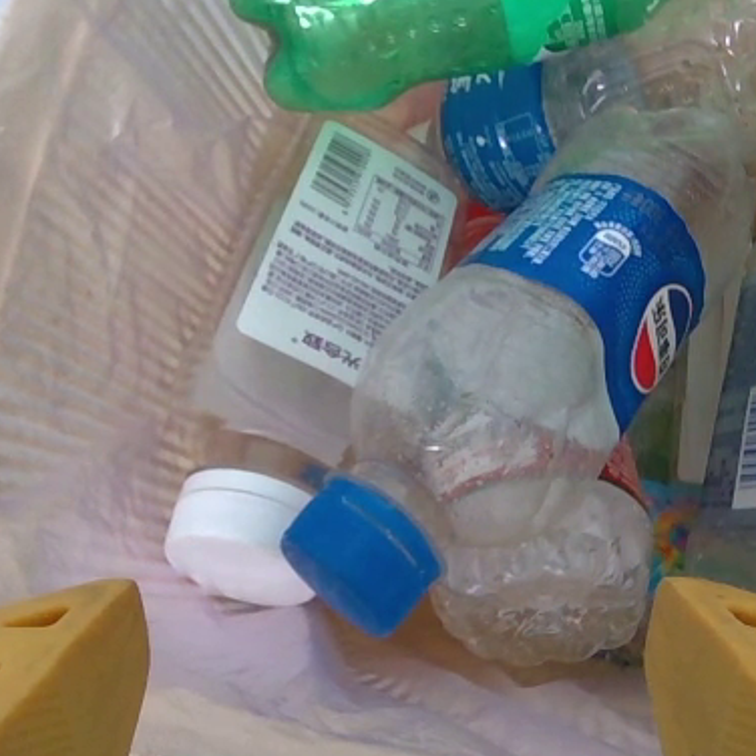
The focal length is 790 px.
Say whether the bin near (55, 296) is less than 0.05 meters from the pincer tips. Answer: No
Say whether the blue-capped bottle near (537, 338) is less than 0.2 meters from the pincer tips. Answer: Yes
